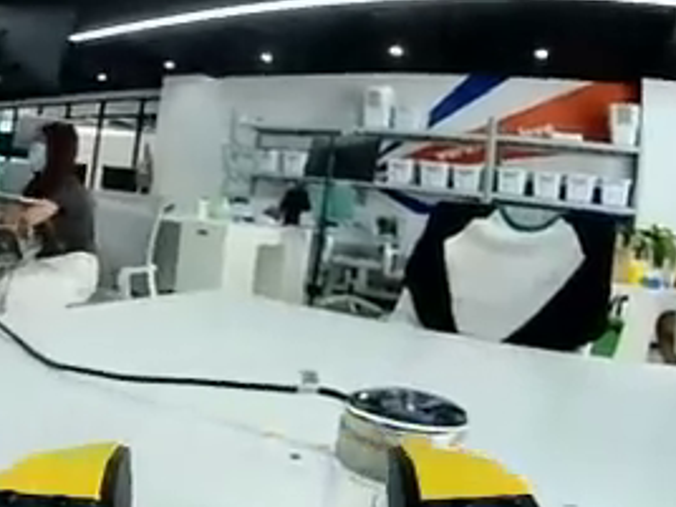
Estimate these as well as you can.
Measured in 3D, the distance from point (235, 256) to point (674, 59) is 4.37 m.
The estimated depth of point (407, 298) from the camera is 1.15 m.
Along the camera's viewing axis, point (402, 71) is 5.38 m out.
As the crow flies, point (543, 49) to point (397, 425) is 5.40 m.
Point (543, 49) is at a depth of 4.75 m.
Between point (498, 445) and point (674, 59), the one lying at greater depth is point (674, 59).
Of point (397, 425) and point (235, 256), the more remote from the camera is point (235, 256).
